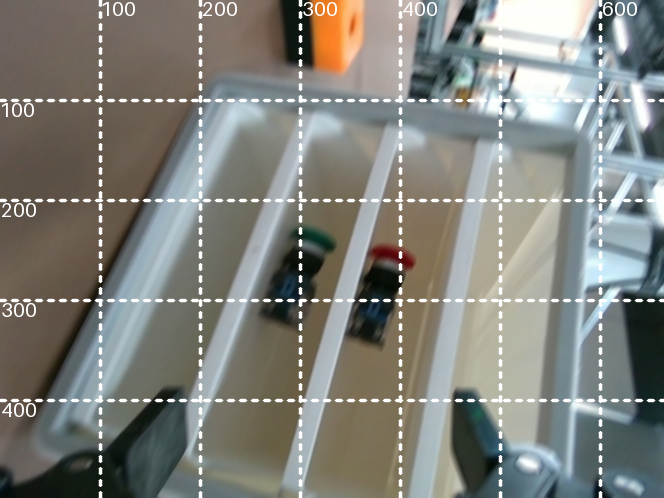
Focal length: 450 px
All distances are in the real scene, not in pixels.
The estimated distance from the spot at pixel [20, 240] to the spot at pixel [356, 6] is 15 inches.
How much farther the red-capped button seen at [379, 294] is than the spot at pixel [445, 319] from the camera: 3 inches.
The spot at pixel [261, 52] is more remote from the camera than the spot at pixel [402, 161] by 3 inches.
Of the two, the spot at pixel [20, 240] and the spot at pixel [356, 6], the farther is the spot at pixel [356, 6].
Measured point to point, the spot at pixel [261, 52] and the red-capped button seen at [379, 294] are 10 inches apart.
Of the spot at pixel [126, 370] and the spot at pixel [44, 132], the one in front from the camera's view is the spot at pixel [44, 132].
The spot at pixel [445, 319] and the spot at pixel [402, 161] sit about 6 inches from each other.
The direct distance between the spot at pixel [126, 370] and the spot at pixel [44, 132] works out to 6 inches.
